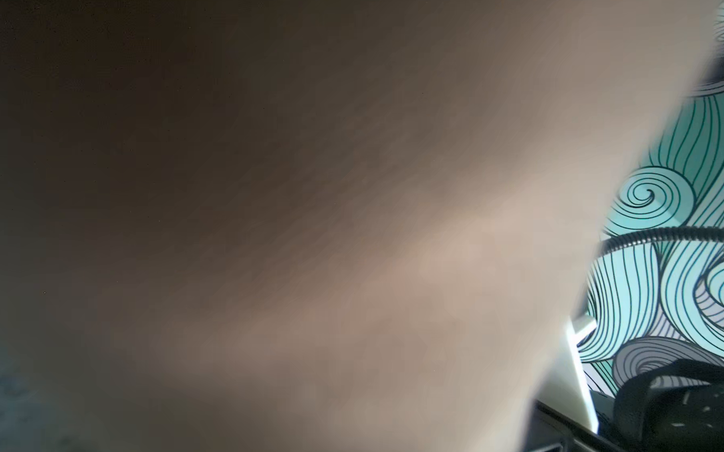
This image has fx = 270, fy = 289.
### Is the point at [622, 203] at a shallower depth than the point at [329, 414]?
no

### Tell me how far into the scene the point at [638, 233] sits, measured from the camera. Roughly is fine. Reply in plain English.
The distance between the lens and the point at [638, 233] is 554 mm.

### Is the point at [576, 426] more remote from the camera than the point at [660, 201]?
no

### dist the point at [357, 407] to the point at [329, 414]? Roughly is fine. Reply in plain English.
The distance from the point at [357, 407] to the point at [329, 414] is 8 mm.

